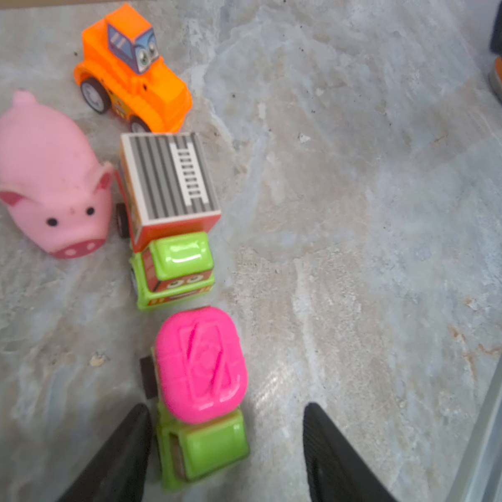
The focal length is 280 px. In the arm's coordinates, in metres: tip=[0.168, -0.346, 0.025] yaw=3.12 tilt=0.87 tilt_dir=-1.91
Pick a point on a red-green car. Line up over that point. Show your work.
Red-green car: at (169, 208)
Spot straight below the gripper: (224, 420)
Offset right in the image: about -0.026 m
Offset up in the image: about 0.057 m
Image right, in the arm's axes = (cos(yaw), sin(yaw)) = (cos(3.12), sin(3.12)) = (-1.000, 0.022)
Image up, in the arm's axes = (-sin(yaw), cos(yaw)) = (-0.022, -1.000)
Move = offset right * image right + offset up * image up = -0.026 * (-1.000, 0.022) + 0.057 * (-0.022, -1.000) = (0.025, -0.058) m
New position = tip + move = (0.168, -0.346) + (0.025, -0.058) = (0.193, -0.404) m
Distance to move = sqrt(0.025^2 + (-0.058)^2) = 0.063 m
Lined up to begin with (within 0.02 m)? 0.063 >= 0.02, so no
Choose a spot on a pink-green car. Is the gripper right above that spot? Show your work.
Pink-green car: at (201, 369)
Spot straight below the gripper: (224, 420)
Offset right in the image: about -0.014 m
Offset up in the image: about 0.015 m
Image right, in the arm's axes = (cos(yaw), sin(yaw)) = (cos(3.12), sin(3.12)) = (-1.000, 0.022)
Image up, in the arm's axes = (-sin(yaw), cos(yaw)) = (-0.022, -1.000)
Move = offset right * image right + offset up * image up = -0.014 * (-1.000, 0.022) + 0.015 * (-0.022, -1.000) = (0.014, -0.015) m
New position = tip + move = (0.168, -0.346) + (0.014, -0.015) = (0.182, -0.361) m
Distance to move = sqrt(0.014^2 + (-0.015)^2) = 0.021 m
Lined up (within 0.02 m)? 0.021 >= 0.02, so no
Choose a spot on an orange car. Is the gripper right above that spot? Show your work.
Orange car: at (131, 73)
Spot straight below the gripper: (224, 420)
Offset right in the image: about -0.043 m
Offset up in the image: about 0.116 m
Image right, in the arm's axes = (cos(yaw), sin(yaw)) = (cos(3.12), sin(3.12)) = (-1.000, 0.022)
Image up, in the arm's axes = (-sin(yaw), cos(yaw)) = (-0.022, -1.000)
Move = offset right * image right + offset up * image up = -0.043 * (-1.000, 0.022) + 0.116 * (-0.022, -1.000) = (0.040, -0.117) m
New position = tip + move = (0.168, -0.346) + (0.040, -0.117) = (0.208, -0.463) m
Distance to move = sqrt(0.040^2 + (-0.117)^2) = 0.124 m
Lined up (within 0.02 m)? 0.124 >= 0.02, so no
